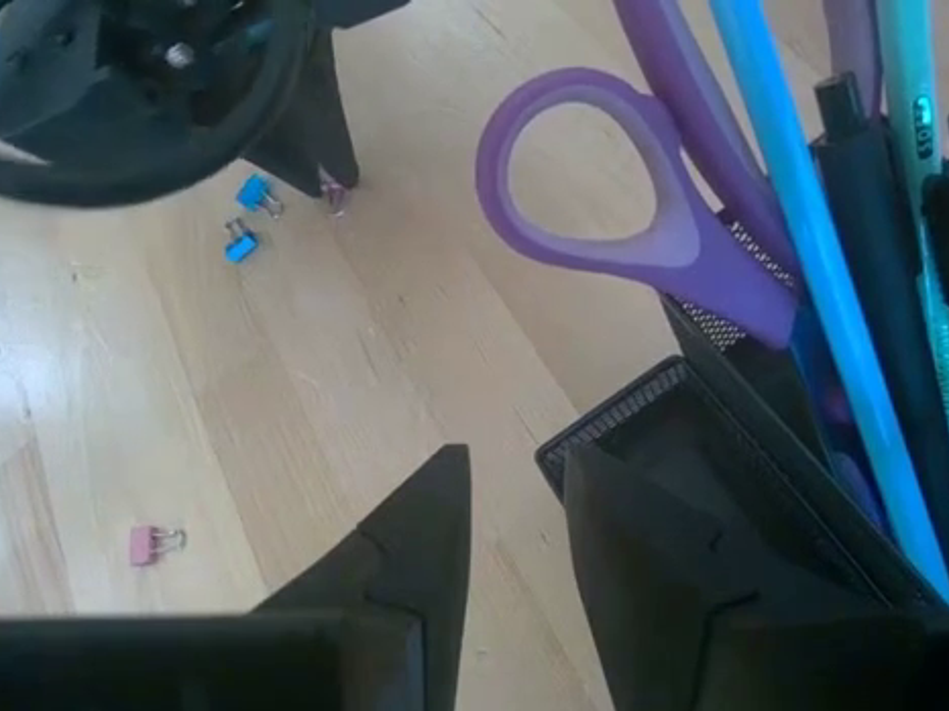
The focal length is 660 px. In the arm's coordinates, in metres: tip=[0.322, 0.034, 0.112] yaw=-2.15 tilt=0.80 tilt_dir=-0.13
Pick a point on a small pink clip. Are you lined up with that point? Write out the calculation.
Small pink clip: at (155, 540)
Spot straight below the gripper: (655, 539)
Error right in the picture ≈ -0.209 m
Error up in the picture ≈ 0.005 m
Picture right, in the arm's axes = (cos(yaw), sin(yaw)) = (cos(-2.15), sin(-2.15)) = (-0.547, -0.837)
Picture up, in the arm's axes = (-sin(yaw), cos(yaw)) = (0.837, -0.547)
Move = error right × picture right + error up × picture up = -0.209 × (-0.547, -0.837) + 0.005 × (0.837, -0.547) = (0.119, 0.172) m
Goal = tip + move = (0.322, 0.034) + (0.119, 0.172) = (0.441, 0.206) m
Length of the move = √(0.119² + 0.172²) = 0.209 m
Lined up (within 0.02 m)? 0.209 ≥ 0.02, so no
